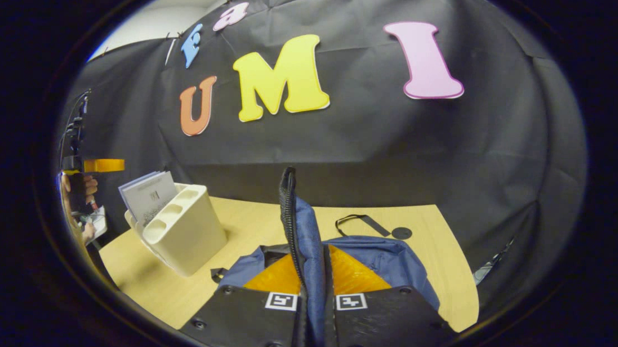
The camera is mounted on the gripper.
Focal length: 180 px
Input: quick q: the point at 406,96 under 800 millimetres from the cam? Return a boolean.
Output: True
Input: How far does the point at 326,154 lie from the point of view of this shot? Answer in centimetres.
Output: I'd say 52 centimetres.
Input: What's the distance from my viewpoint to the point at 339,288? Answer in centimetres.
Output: Roughly 8 centimetres from the viewpoint.
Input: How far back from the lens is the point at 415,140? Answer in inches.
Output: The depth is 16 inches.
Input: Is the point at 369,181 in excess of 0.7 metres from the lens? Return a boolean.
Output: False
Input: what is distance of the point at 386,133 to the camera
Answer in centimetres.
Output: Somewhere near 42 centimetres.
